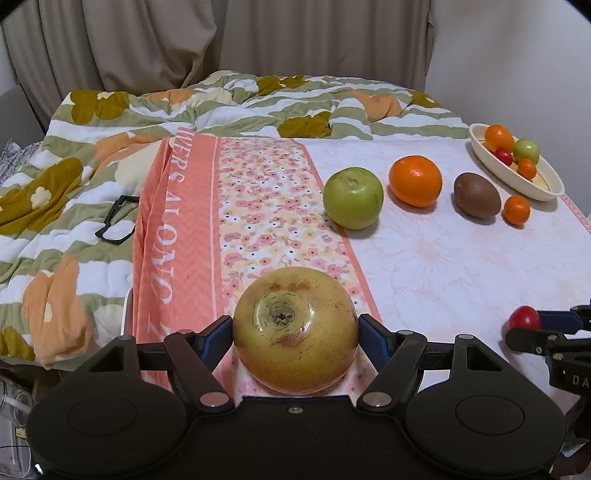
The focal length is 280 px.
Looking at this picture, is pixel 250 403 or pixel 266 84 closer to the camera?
pixel 250 403

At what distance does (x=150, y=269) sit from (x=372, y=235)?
187 mm

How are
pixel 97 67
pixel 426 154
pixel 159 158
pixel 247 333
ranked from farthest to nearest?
1. pixel 97 67
2. pixel 426 154
3. pixel 159 158
4. pixel 247 333

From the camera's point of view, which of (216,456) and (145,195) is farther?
(145,195)

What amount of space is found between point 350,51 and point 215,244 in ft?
4.733

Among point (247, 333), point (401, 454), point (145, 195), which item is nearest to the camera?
point (401, 454)

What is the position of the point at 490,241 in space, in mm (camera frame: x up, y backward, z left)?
(18, -240, -206)

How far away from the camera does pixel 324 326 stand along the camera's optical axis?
0.123 meters

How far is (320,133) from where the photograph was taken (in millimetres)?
672

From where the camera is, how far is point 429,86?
114.8cm

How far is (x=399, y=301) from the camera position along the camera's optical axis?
7.79 inches

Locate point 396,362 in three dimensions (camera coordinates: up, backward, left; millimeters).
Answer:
(-34, -81, -33)

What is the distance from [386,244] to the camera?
9.14 inches

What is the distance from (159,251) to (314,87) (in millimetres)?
1026

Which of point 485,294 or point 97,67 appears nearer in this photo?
point 485,294

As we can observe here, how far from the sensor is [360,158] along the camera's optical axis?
0.317 m

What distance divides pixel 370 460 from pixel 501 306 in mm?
226

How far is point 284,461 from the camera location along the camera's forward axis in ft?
0.140

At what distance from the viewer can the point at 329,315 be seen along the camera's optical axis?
12.6 centimetres

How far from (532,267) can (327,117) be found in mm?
724

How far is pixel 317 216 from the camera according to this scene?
252 mm

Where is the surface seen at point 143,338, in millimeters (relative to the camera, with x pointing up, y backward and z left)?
(-48, -142, 91)

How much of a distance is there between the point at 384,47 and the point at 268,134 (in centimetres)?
108.0
